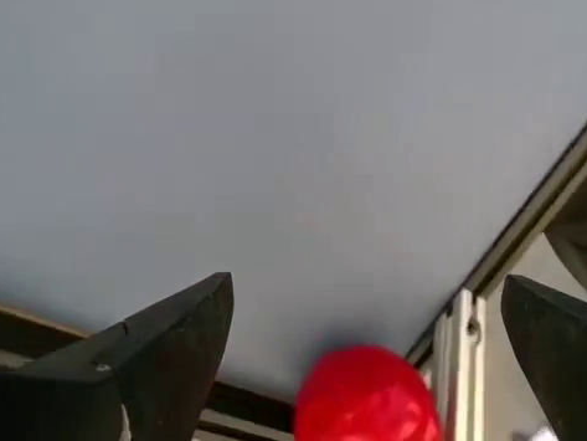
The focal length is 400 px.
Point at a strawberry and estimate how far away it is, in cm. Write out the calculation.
Location: (365, 394)
Edge pixels: (299, 393), (431, 393)
Size in the image = 431 - 299 = 132 px
Physical size: about 6.2 cm
Depth = focal length * physical size / size in the image = 400 * 6.2 / 132 = 18.8 cm
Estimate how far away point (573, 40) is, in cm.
18.2
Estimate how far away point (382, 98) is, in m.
0.173
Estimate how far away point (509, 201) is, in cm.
20.9
